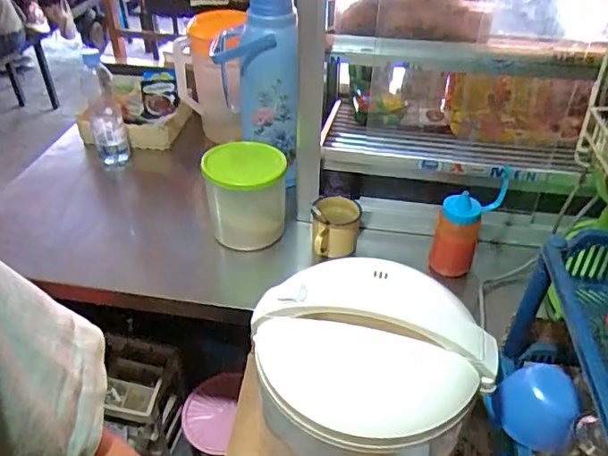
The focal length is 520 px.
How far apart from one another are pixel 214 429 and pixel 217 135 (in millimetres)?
676

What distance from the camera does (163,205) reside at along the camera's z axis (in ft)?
3.969

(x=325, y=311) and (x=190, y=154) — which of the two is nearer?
(x=325, y=311)

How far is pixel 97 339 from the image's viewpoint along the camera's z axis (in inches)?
15.72

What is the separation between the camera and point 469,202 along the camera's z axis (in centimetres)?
84.0

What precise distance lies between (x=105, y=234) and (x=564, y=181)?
0.872 m

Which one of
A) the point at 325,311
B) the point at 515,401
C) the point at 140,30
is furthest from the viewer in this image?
the point at 140,30

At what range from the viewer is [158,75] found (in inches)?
53.64

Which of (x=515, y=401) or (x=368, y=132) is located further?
(x=368, y=132)

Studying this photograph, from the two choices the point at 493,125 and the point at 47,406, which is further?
the point at 493,125

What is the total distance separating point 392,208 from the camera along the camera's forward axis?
0.953m

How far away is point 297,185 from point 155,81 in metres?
0.548

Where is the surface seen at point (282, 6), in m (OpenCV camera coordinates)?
(-0.039, -0.396, 0.938)

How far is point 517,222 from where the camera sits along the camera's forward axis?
3.016 ft

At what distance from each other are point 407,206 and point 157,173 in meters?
0.631

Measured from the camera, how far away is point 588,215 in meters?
0.792

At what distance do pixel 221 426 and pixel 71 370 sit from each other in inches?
35.83

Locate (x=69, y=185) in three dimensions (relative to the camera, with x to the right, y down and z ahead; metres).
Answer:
(-0.518, -0.094, 1.156)

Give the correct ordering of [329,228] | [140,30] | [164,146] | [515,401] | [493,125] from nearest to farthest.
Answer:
[515,401] → [329,228] → [493,125] → [164,146] → [140,30]

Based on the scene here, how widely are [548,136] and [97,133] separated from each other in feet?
3.075

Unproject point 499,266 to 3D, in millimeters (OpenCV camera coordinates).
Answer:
(351, 70, 941)

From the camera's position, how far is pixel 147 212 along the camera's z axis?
115.6 cm

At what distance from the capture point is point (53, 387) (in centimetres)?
33.2
